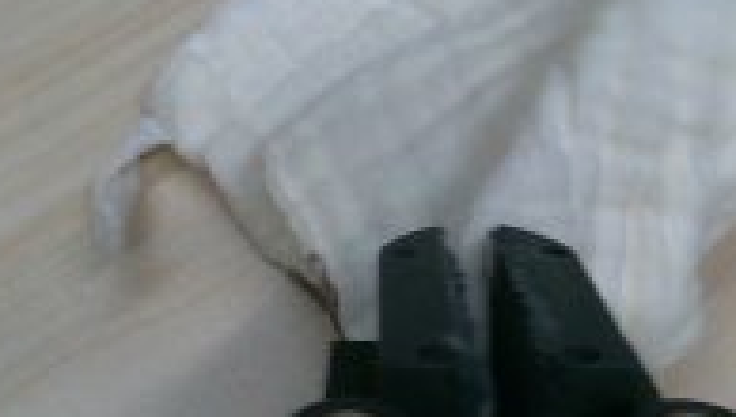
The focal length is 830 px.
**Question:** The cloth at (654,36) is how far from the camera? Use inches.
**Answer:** 5.3 in

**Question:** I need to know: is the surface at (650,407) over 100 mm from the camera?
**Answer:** Nope

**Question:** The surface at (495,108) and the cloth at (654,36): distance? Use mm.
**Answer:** 29 mm

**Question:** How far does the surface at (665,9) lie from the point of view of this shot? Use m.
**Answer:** 0.138 m

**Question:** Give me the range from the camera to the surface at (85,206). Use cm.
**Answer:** 15.2 cm

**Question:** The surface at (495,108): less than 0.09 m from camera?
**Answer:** Nope

